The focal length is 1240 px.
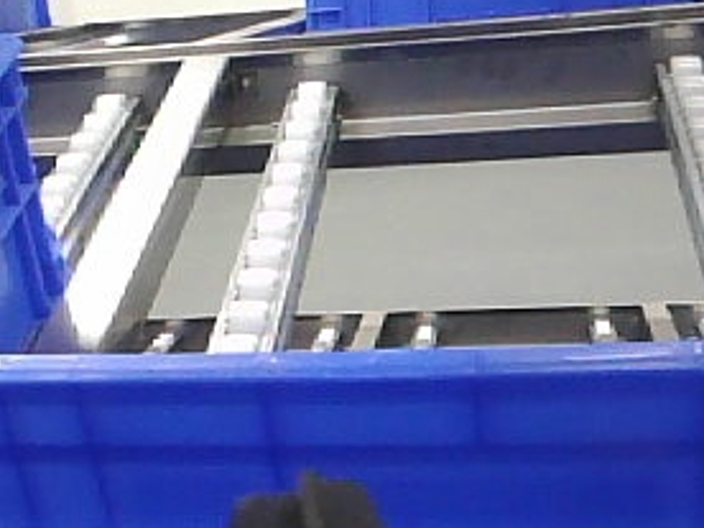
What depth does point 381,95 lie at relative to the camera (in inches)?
40.32

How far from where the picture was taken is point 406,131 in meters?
1.016

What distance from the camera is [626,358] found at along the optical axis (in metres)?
0.386

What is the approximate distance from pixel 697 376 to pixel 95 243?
47.7 centimetres

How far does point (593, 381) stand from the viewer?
15.21 inches

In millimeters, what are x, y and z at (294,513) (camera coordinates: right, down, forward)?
(-5, 22, 109)

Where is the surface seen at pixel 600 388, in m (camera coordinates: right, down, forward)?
(0.076, 0.038, 0.387)

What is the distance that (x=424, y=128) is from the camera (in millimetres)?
1016

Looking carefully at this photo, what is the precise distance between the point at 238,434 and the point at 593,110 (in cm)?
66.0

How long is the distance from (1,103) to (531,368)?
0.385 metres

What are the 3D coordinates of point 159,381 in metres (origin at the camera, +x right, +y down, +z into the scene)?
(-0.063, 0.038, 0.404)

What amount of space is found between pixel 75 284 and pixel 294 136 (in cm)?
25.7

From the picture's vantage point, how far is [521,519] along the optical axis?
41.8cm

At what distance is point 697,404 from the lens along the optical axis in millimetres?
387

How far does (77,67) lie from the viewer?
41.02 inches

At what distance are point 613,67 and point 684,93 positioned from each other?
9.0cm

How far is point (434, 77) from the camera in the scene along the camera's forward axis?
1.014 metres
